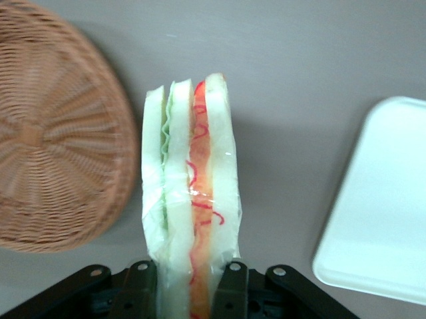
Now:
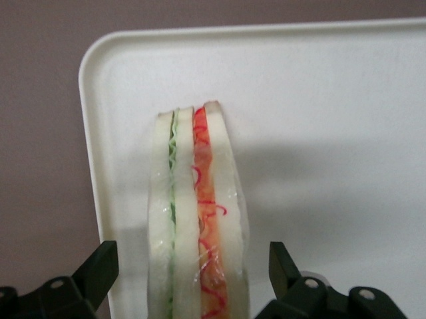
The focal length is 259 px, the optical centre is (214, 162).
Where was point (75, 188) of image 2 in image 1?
[325, 174]
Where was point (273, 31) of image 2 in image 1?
out of view
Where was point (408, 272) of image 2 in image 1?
out of view
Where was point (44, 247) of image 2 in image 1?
[291, 202]
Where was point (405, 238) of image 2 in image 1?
out of view
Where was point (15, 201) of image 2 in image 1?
[287, 172]
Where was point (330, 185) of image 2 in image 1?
out of view
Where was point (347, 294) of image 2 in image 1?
on the gripper
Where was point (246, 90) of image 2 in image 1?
out of view
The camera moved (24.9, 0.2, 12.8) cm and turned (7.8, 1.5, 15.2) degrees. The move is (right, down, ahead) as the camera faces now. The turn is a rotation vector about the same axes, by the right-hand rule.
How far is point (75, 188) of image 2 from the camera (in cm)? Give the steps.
In image 1: (325, 174)
Lens distortion: small
Without the rotation = (325, 174) rotated by (-7.8, -1.5, -15.2) degrees = (322, 180)
Disparity in x = 322 - 75 = 247 px
Pixels from centre = 322 - 214 = 108 px
Depth = (focal length * move right - pixels from centre * move ahead) / disparity = (259 * 24.9 - 108 * 12.8) / 247 = (6449.1 - 1382.4) / 247 = 5066.7 / 247 = 20.5 cm
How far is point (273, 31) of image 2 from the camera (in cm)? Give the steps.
In image 1: out of view, so can't triangulate
Depth ≈ 18.4 cm
